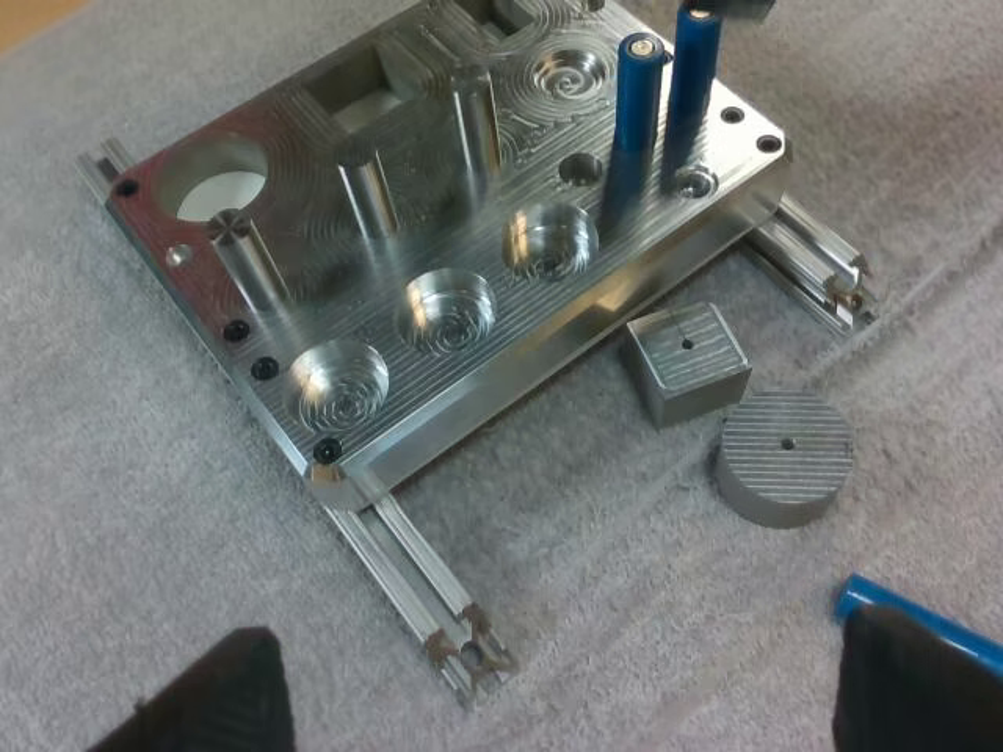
Prompt: In the robot's view, is the round ribbed metal disc narrower than 20 mm?
Response: no

Prompt: For the blue cylinder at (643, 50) to reach the small square metal block at (687, 364), which vertical direction in the image does it need to move?
Response: down

Prompt: Is the small square metal block at (687, 364) too wide for the fingers, given they open to 90 mm?
Response: no

